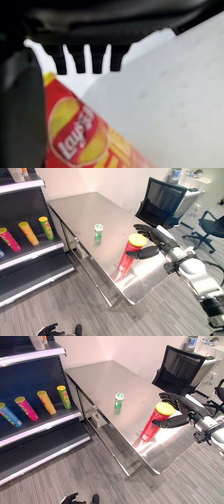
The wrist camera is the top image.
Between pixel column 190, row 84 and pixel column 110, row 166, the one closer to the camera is pixel column 110, row 166.
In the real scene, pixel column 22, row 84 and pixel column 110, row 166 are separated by 8.2 centimeters, point to point.
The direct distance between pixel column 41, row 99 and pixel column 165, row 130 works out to 26.1 centimeters.
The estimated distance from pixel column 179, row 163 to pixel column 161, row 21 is 22.0 centimeters.
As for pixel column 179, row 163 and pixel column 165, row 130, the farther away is pixel column 165, row 130.
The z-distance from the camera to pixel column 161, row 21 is 6.3 centimeters.
